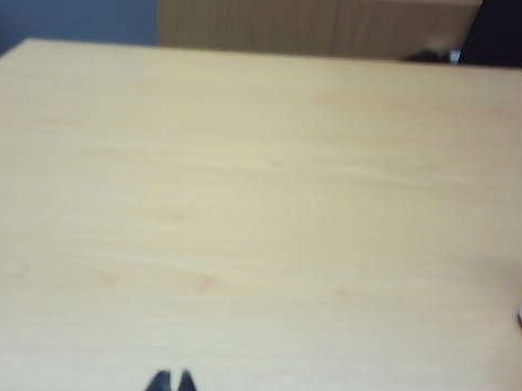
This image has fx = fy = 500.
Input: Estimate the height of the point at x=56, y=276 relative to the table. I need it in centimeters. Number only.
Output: 0.0
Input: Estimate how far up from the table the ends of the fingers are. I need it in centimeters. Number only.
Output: 15.2
